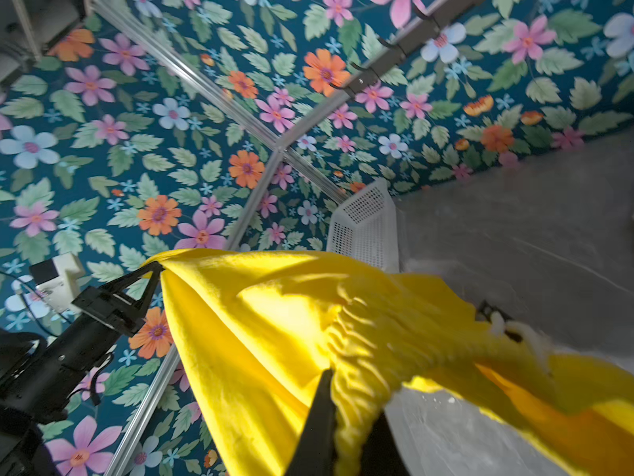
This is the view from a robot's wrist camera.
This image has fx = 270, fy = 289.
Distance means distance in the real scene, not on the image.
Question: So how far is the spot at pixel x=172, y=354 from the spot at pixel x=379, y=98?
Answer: Approximately 80.5 centimeters.

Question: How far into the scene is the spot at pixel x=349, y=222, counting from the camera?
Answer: Approximately 101.8 centimeters.

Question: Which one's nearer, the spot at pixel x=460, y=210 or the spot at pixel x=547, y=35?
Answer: The spot at pixel x=547, y=35.

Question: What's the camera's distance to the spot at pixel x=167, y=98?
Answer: Approximately 80.1 centimeters.

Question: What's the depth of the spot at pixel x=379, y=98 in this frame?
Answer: Approximately 65.3 centimeters.

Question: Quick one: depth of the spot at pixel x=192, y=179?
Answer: Approximately 82.0 centimeters.

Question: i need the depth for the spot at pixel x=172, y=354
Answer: Approximately 73.0 centimeters.

